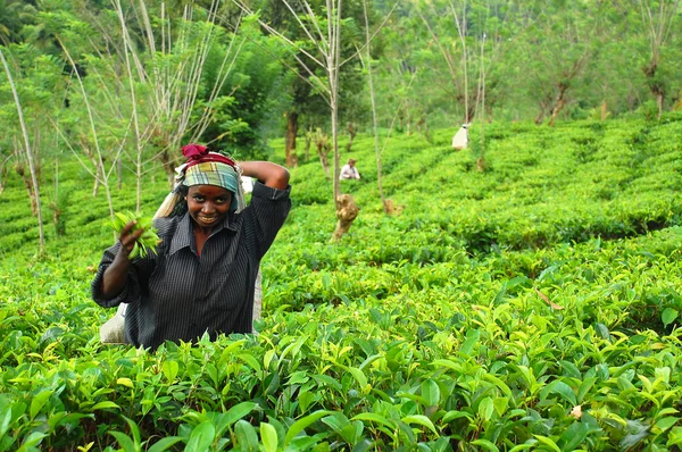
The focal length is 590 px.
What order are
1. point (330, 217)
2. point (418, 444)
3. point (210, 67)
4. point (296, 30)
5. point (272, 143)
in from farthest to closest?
point (272, 143), point (296, 30), point (210, 67), point (330, 217), point (418, 444)

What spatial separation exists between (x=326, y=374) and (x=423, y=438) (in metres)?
0.41

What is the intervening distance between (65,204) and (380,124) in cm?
2246

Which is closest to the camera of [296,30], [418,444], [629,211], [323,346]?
[418,444]

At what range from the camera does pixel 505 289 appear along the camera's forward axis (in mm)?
3092

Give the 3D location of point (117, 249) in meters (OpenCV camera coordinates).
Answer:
(-0.87, 0.09, 2.29)

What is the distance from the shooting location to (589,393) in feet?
5.80

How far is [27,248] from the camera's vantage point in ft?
39.4

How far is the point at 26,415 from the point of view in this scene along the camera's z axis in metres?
1.52

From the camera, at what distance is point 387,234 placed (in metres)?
6.45

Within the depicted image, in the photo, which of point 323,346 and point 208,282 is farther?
point 208,282

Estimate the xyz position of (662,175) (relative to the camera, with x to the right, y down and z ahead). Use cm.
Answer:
(588, -93, 1077)

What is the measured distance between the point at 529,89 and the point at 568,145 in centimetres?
810

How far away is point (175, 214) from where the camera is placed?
2732 mm

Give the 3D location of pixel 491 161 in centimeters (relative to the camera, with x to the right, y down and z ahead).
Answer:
(366, -156, 1431)

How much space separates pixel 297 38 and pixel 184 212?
1597 cm

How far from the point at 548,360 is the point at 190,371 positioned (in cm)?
121

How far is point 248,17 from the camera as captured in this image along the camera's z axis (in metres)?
7.23

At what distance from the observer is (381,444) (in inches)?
62.0

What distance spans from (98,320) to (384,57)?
1683 centimetres

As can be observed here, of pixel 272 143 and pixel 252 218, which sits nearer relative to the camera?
pixel 252 218

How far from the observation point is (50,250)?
11.6m

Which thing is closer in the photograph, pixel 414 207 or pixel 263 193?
pixel 263 193
